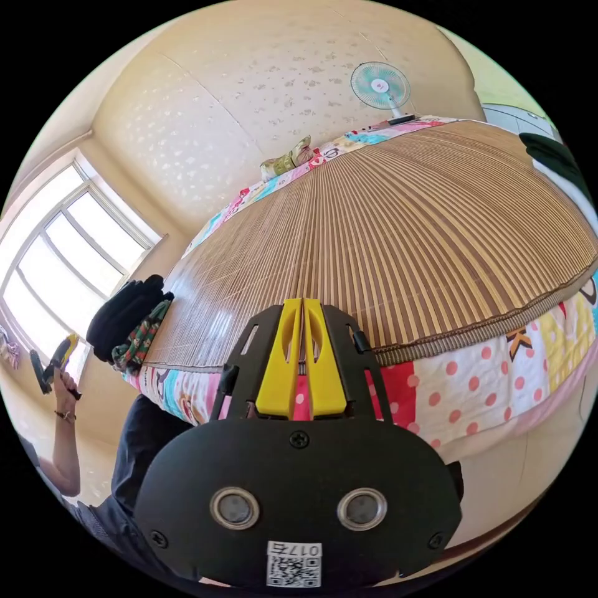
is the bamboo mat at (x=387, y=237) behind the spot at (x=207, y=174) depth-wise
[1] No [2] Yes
[1] No
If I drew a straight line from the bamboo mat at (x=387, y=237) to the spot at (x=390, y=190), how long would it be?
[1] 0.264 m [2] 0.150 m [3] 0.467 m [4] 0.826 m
[2] 0.150 m
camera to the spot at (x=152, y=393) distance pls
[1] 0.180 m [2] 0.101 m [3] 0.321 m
[3] 0.321 m
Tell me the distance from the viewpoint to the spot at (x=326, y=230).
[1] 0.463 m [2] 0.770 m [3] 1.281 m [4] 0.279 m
[4] 0.279 m
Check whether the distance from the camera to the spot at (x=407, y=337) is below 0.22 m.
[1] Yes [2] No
[1] Yes
